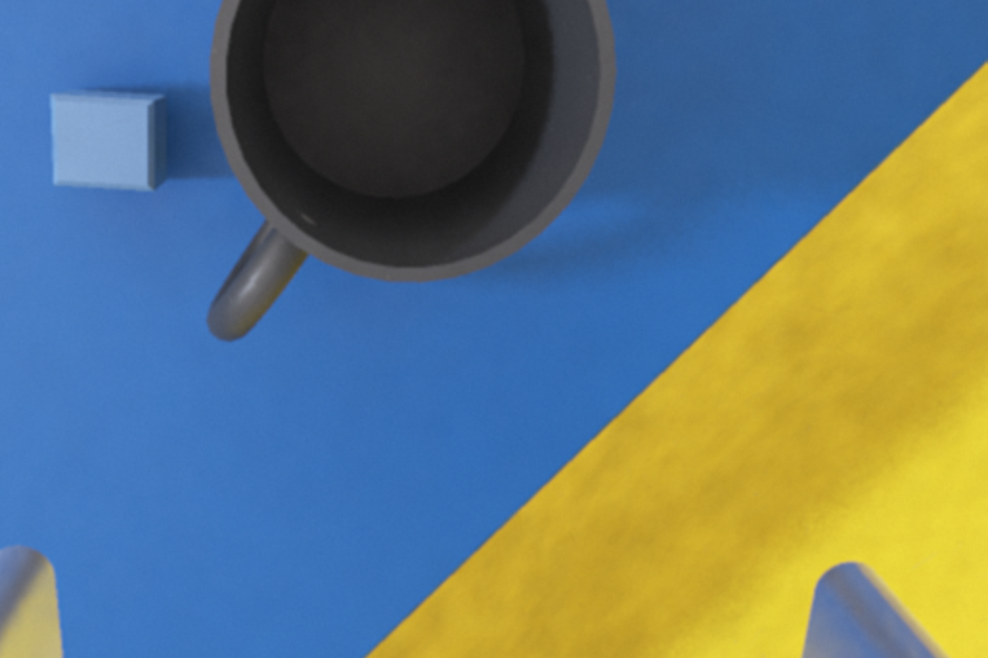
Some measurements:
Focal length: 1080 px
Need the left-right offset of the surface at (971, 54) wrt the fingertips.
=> Right: 15.8 cm
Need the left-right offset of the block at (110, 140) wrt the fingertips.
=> Left: 7.6 cm
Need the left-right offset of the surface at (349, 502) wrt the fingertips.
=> Left: 1.6 cm
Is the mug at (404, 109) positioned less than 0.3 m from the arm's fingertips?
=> Yes
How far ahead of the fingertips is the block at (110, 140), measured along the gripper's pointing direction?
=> 15.8 cm
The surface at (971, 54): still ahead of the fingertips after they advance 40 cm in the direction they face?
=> No
